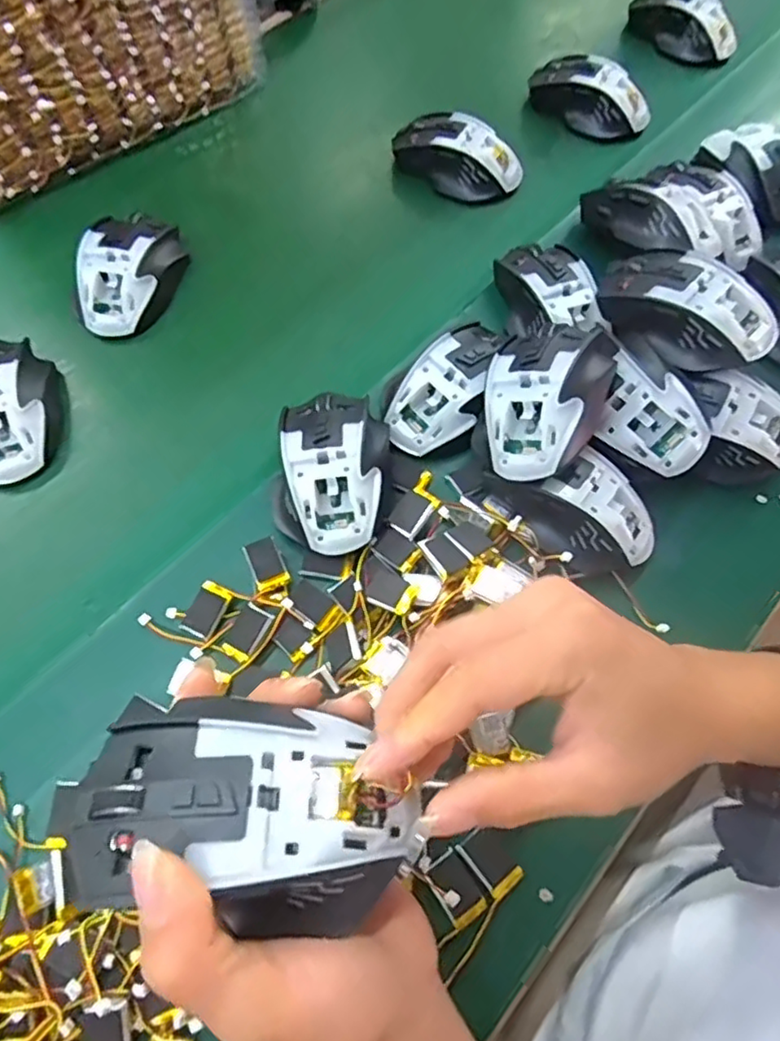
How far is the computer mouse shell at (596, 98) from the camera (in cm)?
60.5
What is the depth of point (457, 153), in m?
0.544
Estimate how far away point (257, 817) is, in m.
0.199
